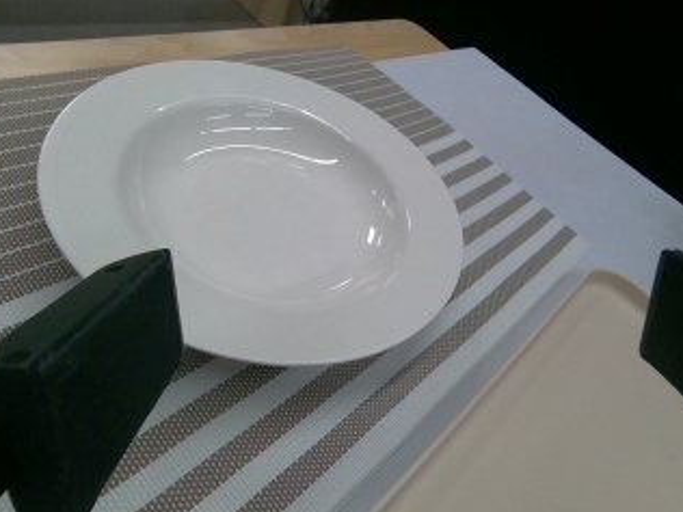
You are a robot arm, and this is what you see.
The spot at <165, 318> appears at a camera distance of 83 millimeters.
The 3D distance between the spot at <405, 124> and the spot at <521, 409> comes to 252 millimeters.
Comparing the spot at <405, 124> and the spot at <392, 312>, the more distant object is the spot at <405, 124>.
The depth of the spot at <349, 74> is 425 millimeters.
